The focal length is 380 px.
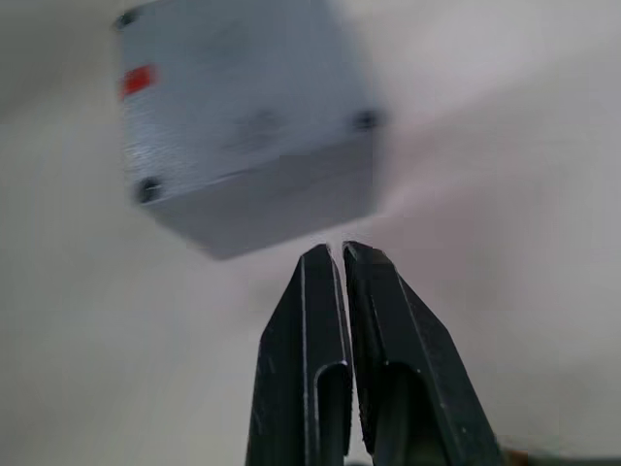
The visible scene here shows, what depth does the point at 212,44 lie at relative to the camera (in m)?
0.12

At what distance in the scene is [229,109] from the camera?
0.11 m

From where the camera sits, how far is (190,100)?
0.12 metres

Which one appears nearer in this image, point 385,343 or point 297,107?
point 385,343

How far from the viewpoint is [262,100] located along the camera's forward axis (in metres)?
0.11

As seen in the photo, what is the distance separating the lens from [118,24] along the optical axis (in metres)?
0.12

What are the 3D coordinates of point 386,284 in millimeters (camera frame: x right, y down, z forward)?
(15, 11, 74)

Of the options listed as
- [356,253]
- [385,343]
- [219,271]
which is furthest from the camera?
[219,271]

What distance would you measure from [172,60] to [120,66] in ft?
0.06

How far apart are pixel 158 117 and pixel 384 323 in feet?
0.30

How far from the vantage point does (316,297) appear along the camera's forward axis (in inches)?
2.81

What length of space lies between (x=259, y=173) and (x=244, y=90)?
0.092 feet

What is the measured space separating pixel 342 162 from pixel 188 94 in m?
0.05

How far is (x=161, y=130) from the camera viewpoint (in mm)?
113

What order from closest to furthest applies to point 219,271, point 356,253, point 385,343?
1. point 385,343
2. point 356,253
3. point 219,271

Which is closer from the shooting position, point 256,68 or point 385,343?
point 385,343

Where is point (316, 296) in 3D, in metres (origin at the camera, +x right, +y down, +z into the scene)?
(0.001, 0.012, 0.072)

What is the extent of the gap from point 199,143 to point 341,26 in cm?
5.6

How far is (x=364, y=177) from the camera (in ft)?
0.40

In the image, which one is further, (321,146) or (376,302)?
(321,146)

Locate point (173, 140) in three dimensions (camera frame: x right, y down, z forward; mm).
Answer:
(-41, -27, 112)

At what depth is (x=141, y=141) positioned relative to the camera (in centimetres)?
11.1
